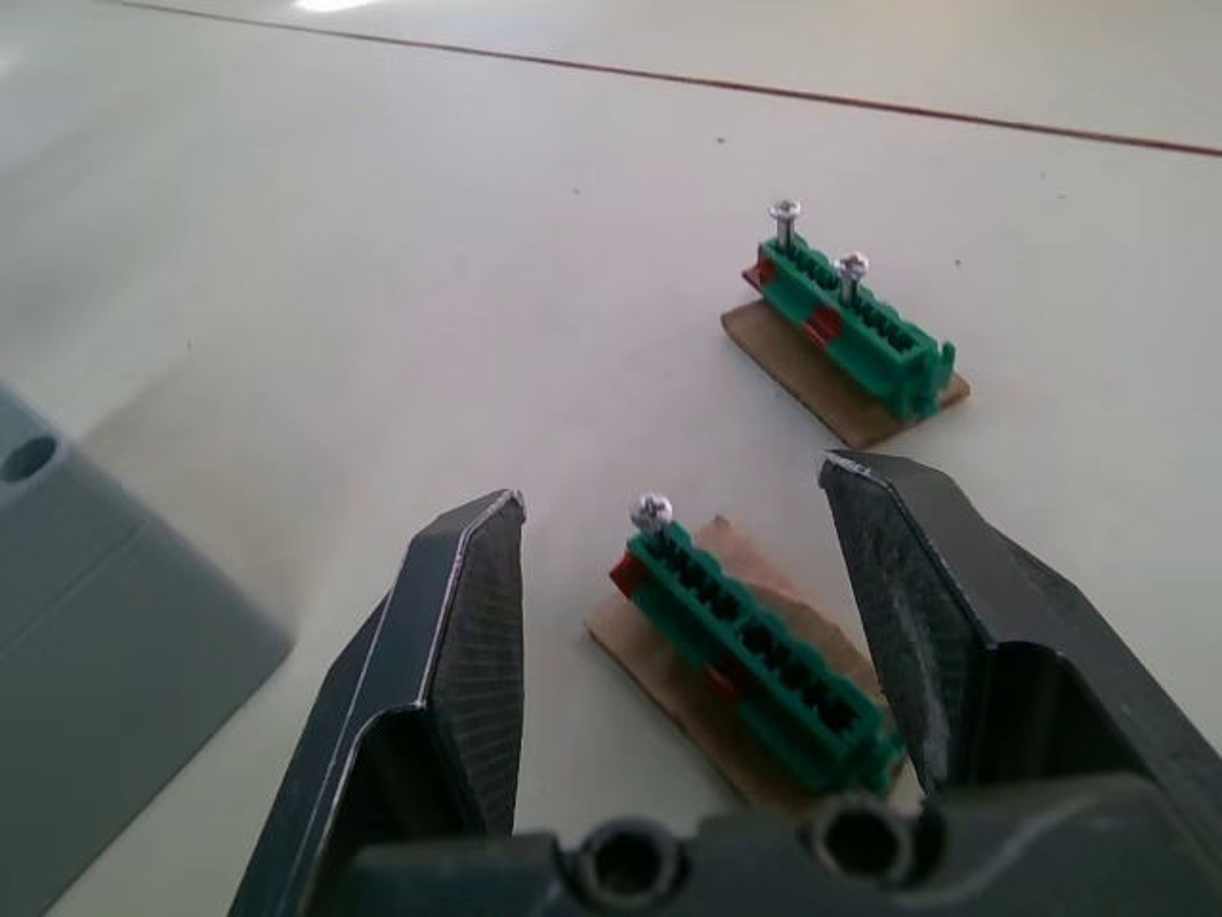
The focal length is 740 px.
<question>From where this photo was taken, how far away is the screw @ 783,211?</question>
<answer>about 161 millimeters</answer>
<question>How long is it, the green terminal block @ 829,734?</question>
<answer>about 51 millimeters</answer>
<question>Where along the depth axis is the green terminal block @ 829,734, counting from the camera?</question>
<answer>about 95 millimeters</answer>
